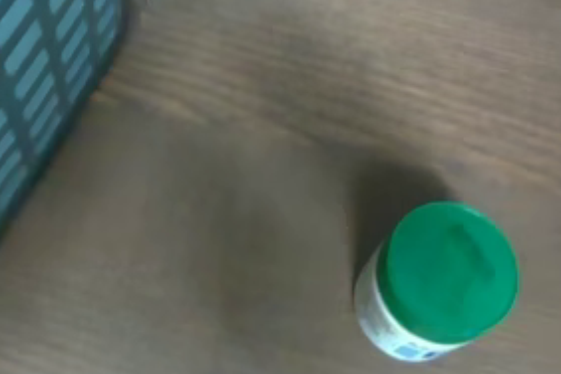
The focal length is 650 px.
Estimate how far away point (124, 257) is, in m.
0.381
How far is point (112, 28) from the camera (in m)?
0.395
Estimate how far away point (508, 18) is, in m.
0.492
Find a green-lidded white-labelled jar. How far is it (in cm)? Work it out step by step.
Position in the image: (438, 285)
Opposite edges: (388, 239), (482, 333)
Span in the image = sqrt((482 - 388)^2 + (333 - 239)^2) = 133 px
Actual span ≈ 6.0 cm
Depth = focal length * actual span / span in the image = 650 * 6.0 / 133 = 29.3 cm
